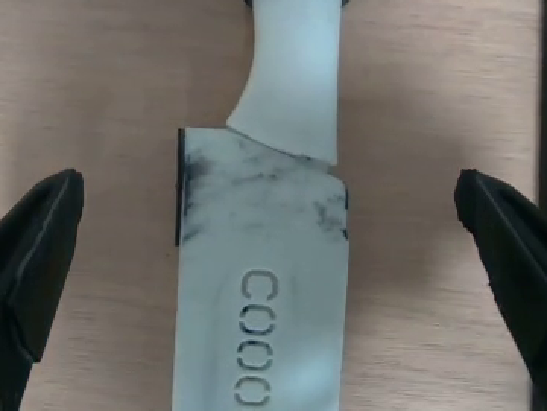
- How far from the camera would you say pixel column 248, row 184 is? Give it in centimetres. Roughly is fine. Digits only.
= 13
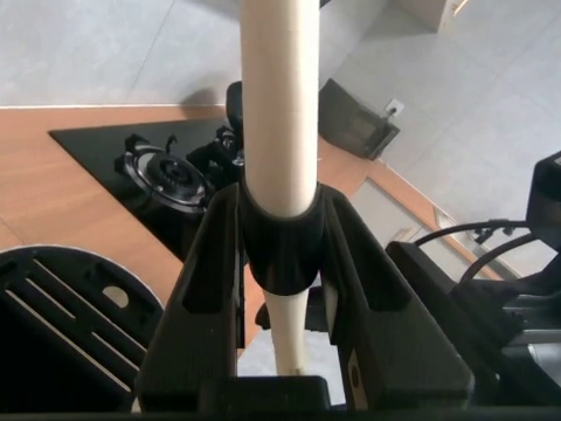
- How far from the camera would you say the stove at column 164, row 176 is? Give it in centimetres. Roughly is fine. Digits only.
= 69
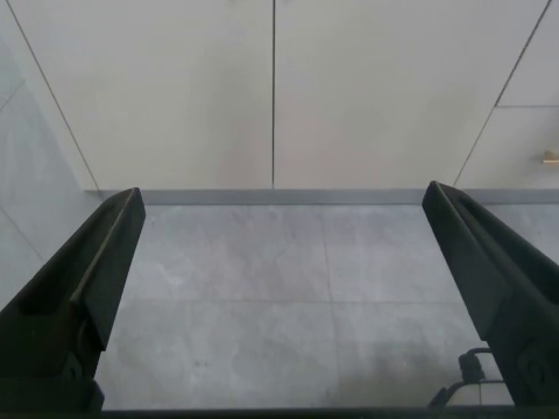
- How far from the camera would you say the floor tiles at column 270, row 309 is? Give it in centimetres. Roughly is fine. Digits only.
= 85
